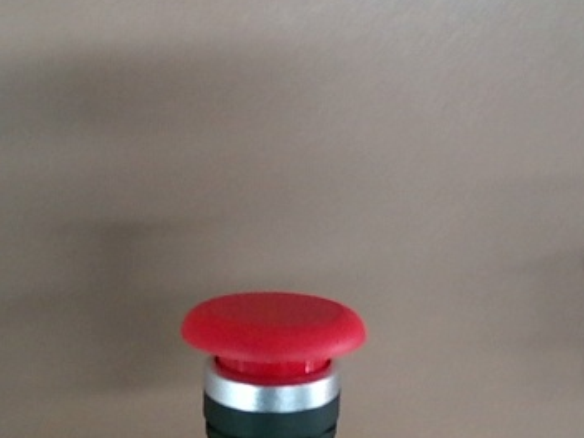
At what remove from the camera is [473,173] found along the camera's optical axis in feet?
0.901

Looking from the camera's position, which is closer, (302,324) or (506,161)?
(302,324)

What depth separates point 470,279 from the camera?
28.8 centimetres

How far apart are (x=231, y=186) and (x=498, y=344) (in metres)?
0.145

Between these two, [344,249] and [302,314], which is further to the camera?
[344,249]

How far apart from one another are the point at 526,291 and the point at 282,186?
0.402ft

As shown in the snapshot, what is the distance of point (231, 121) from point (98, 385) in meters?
0.137

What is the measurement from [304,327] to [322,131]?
0.148m

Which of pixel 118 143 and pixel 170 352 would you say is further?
pixel 170 352

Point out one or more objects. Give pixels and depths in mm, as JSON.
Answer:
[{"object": "button", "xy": [271, 394], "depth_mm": 127}]

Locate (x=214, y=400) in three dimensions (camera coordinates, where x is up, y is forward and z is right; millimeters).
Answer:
(-38, 134, -16)

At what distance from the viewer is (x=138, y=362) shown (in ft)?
0.967

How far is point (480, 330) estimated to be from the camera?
29.5 cm

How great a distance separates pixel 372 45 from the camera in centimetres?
25.9

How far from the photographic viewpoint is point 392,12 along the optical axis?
25.6 cm

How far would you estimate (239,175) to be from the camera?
0.272m

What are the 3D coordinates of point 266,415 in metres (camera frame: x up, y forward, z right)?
(-0.040, 0.128, -0.005)

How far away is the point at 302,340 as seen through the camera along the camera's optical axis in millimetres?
129
